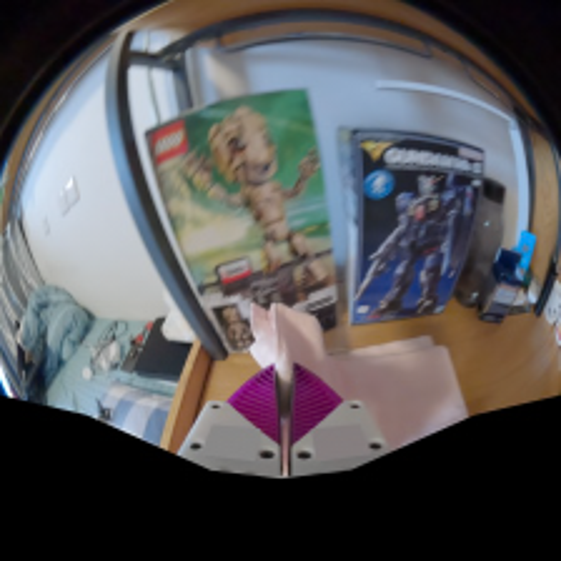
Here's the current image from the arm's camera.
Operator: Find the distance between the spot at (x=444, y=256) and the camera.
Robot: 25.1 cm.
Operator: Guess how far the spot at (x=291, y=266) is from the lens.
Robot: 28.9 cm.
Operator: Tell me the distance from the viewpoint to the spot at (x=103, y=329).
Robot: 70.2 cm.
Operator: Find the distance between the spot at (x=131, y=424) and the camera.
Robot: 27.3 cm.
Operator: Which has more distance from the camera: the spot at (x=179, y=249) or the spot at (x=201, y=311)?
Robot: The spot at (x=201, y=311).
